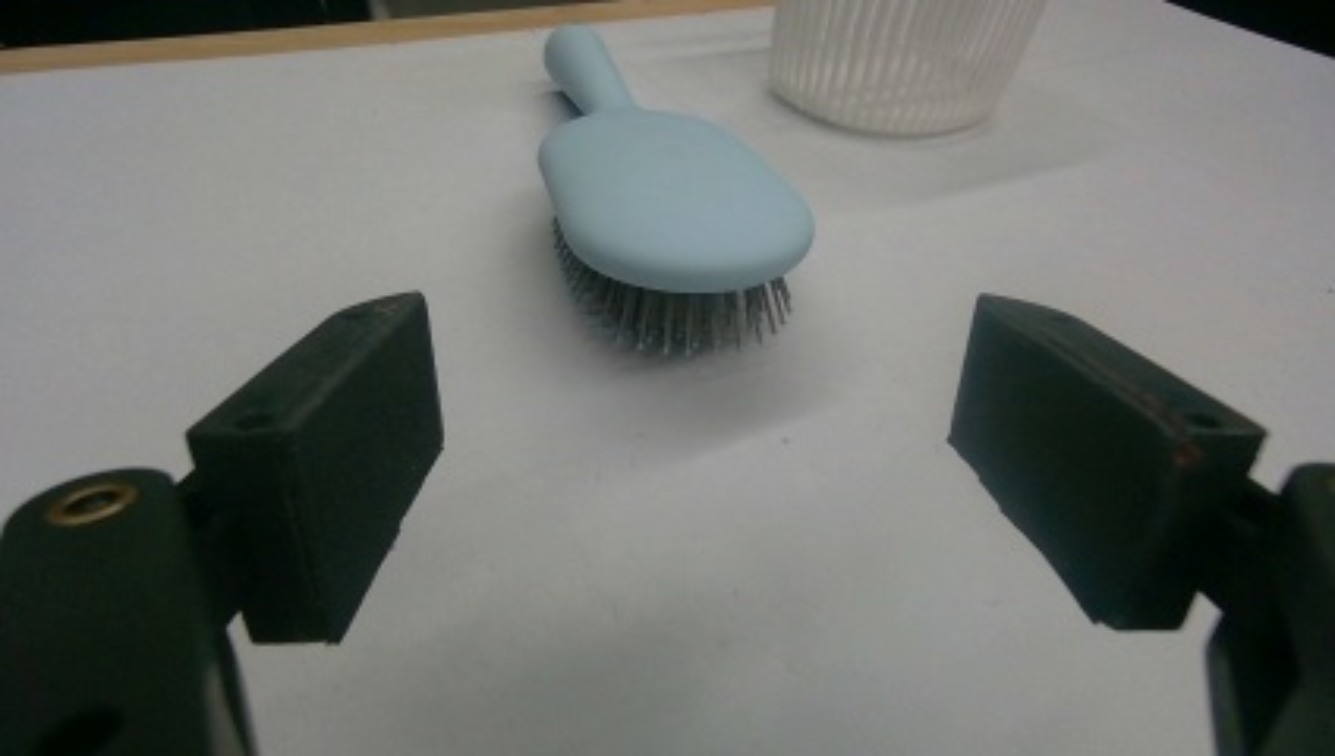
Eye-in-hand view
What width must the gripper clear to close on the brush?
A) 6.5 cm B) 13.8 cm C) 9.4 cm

C

